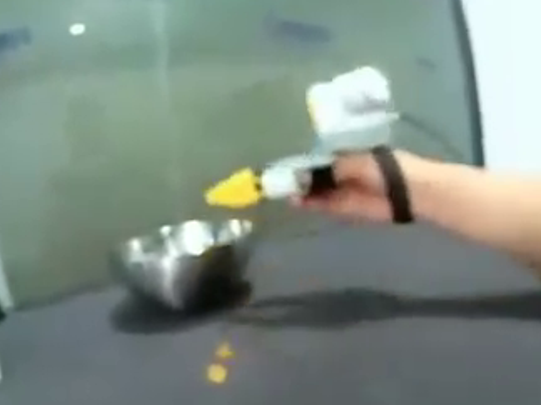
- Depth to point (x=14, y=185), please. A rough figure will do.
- 557 millimetres
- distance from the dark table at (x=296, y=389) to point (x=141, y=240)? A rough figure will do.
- 348 millimetres
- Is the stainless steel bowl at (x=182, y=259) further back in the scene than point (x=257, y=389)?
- Yes
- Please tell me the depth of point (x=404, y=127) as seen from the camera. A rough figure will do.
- 1157 millimetres
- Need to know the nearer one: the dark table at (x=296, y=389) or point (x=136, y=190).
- The dark table at (x=296, y=389)
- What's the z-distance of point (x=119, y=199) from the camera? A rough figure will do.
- 684 millimetres
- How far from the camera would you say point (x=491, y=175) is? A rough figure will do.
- 285 millimetres
